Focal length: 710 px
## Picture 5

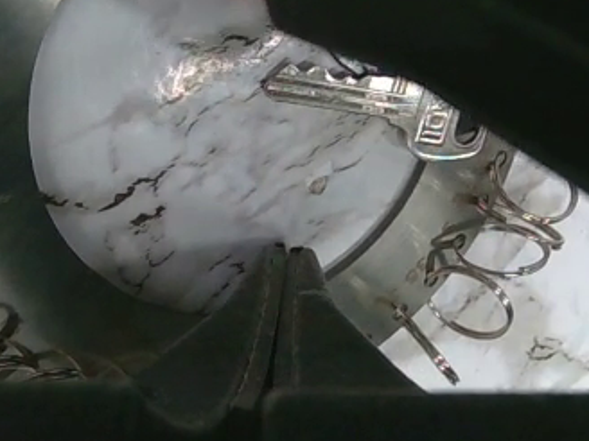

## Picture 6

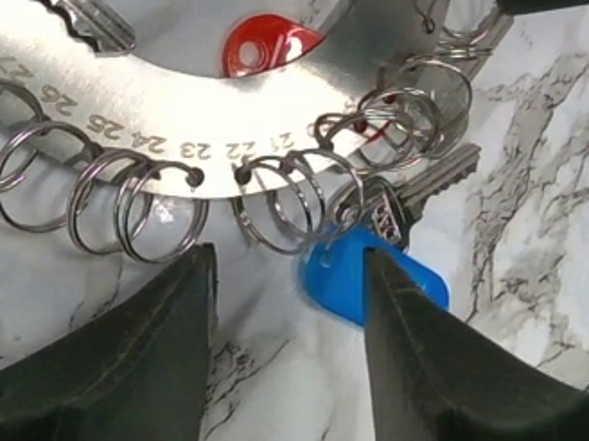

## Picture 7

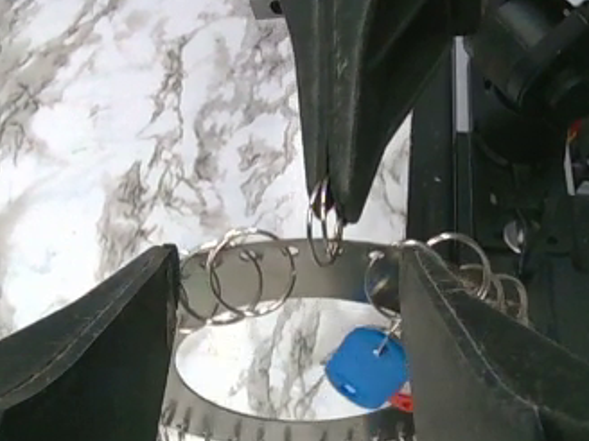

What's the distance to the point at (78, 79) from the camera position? 593 mm
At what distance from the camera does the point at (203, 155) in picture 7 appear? 548 mm
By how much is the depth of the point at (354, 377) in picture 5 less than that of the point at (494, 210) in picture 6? 124 mm
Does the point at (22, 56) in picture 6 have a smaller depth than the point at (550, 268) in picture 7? Yes
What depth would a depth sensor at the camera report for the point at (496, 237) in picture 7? 499 mm
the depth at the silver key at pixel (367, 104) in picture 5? 149 mm
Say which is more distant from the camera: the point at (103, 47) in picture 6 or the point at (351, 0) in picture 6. The point at (351, 0) in picture 6
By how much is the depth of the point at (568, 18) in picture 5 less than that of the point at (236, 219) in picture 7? 438 mm
